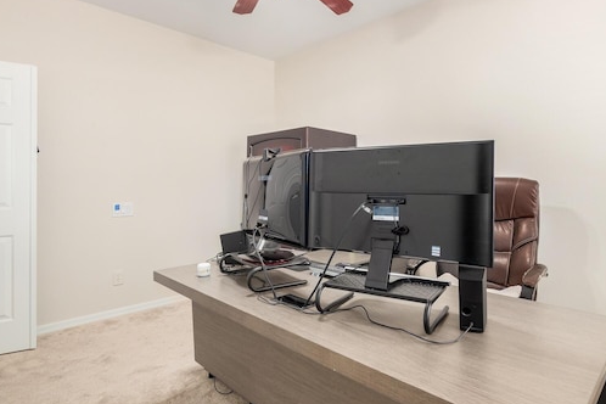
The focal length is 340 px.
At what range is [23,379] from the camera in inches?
88.1

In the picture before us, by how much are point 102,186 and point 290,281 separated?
2.38 metres

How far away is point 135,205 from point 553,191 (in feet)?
11.0

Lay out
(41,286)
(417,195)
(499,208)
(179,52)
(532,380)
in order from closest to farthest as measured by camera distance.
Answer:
(532,380)
(417,195)
(499,208)
(41,286)
(179,52)

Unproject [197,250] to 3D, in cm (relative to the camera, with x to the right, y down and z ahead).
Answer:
(-106, 49, 367)

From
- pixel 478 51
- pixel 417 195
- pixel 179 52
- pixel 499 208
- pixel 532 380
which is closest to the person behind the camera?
pixel 532 380

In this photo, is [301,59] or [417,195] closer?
[417,195]

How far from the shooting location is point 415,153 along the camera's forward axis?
99 centimetres

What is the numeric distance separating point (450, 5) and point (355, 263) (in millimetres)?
2209

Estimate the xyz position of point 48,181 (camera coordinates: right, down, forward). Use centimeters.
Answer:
(-197, -17, 286)

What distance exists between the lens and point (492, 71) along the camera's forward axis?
2329 mm

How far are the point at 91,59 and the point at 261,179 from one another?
7.75 ft

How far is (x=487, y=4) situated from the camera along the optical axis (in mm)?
2319

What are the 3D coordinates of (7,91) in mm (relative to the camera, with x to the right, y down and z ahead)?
(-2012, -764, 2511)

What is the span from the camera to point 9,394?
2077mm

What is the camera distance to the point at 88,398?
2015 mm

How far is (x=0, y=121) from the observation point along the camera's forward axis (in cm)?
251

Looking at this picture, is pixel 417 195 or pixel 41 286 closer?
pixel 417 195

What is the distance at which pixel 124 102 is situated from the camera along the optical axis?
3.18 metres

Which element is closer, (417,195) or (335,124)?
(417,195)

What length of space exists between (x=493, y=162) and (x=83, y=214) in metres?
3.17

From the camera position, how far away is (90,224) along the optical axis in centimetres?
307

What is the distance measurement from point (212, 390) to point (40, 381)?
104 cm
